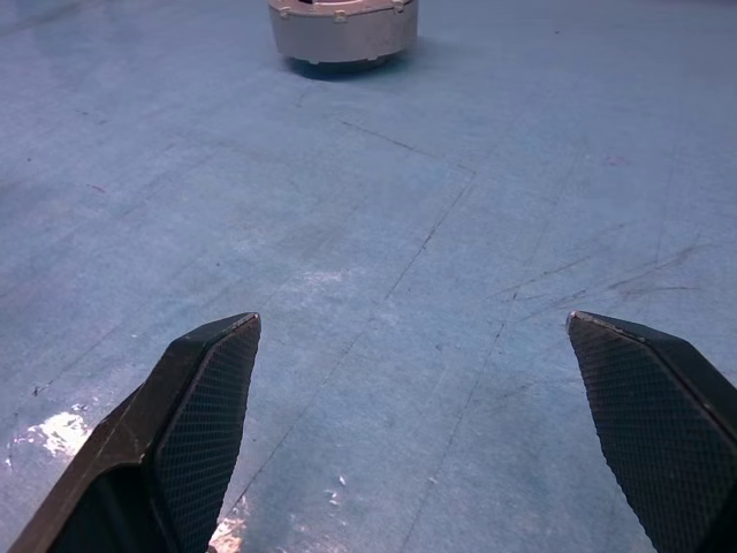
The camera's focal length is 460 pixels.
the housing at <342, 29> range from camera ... 26 cm
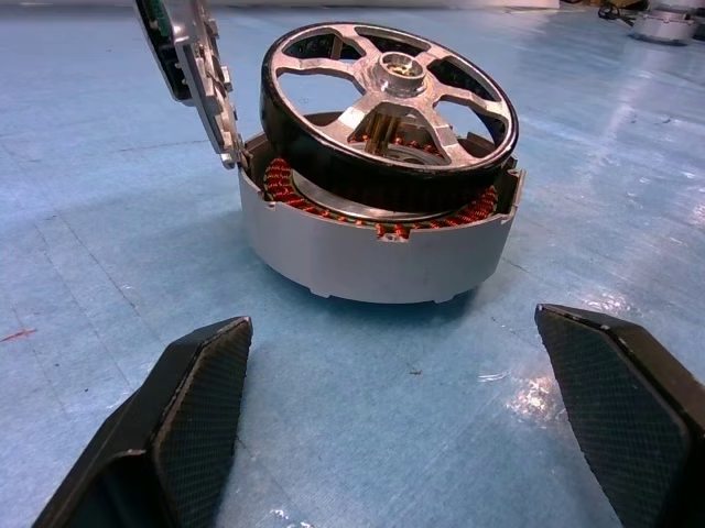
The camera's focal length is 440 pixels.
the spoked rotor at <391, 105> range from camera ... 12 cm
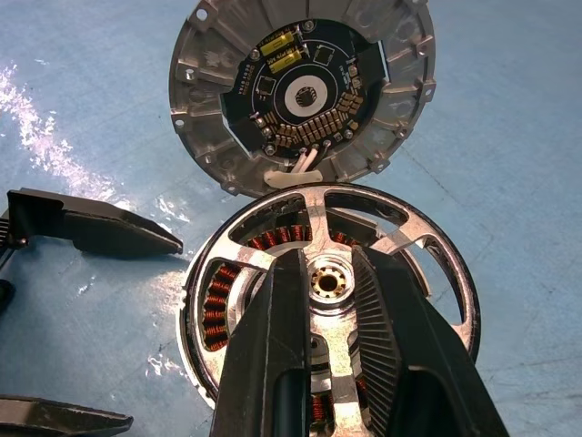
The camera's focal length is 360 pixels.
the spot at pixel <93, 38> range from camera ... 28 cm
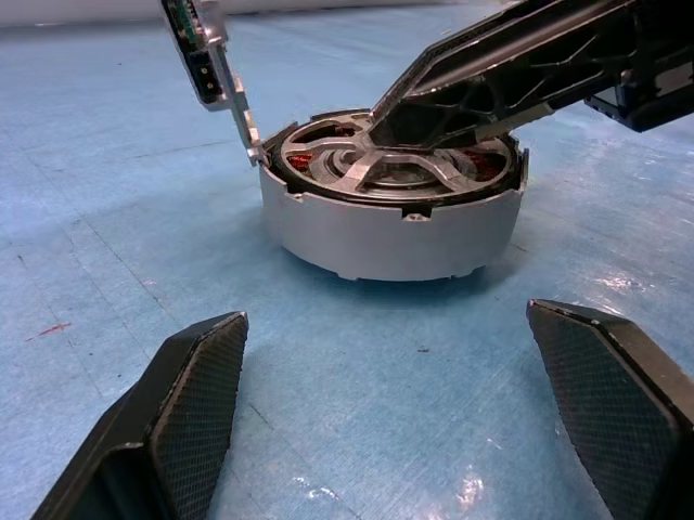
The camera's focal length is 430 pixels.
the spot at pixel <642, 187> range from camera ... 21 cm
